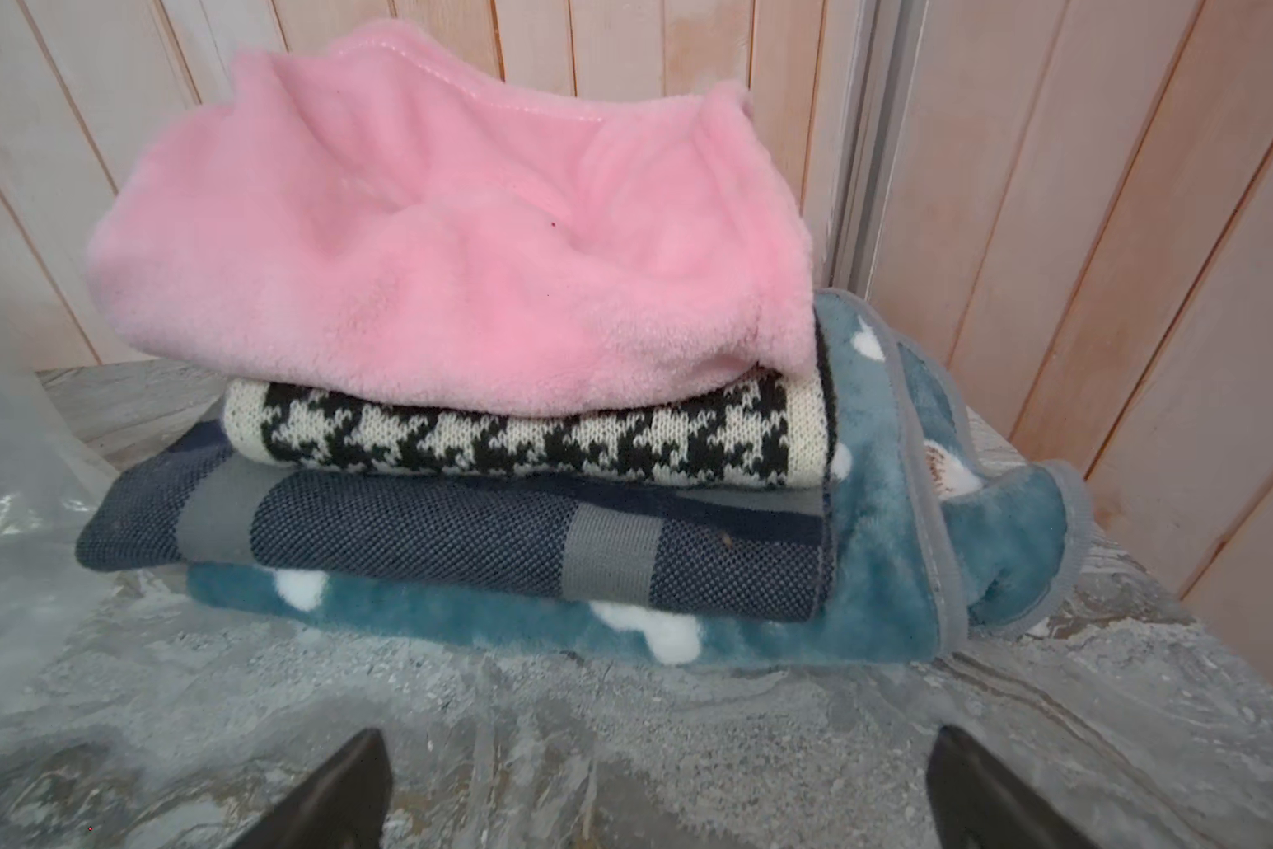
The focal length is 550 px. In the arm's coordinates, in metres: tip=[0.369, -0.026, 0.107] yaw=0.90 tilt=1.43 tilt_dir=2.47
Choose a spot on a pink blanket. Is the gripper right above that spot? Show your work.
Pink blanket: pixel (434, 241)
Spot straight below the gripper: below the image
Offset right in the image ≈ -0.083 m
Offset up in the image ≈ 0.153 m
Image right, in the arm's axes = (cos(yaw), sin(yaw)) = (cos(0.90), sin(0.90)) = (0.622, 0.783)
Image up, in the arm's axes = (-sin(yaw), cos(yaw)) = (-0.783, 0.622)
Move = offset right · image right + offset up · image up = -0.083 · (0.622, 0.783) + 0.153 · (-0.783, 0.622) = (-0.171, 0.030) m
New position = tip + move = (0.369, -0.026) + (-0.171, 0.030) = (0.198, 0.004) m
Distance to move = √((-0.171)² + 0.030²) = 0.174 m
Lined up (within 0.02 m)? 0.174 ≥ 0.02, so no
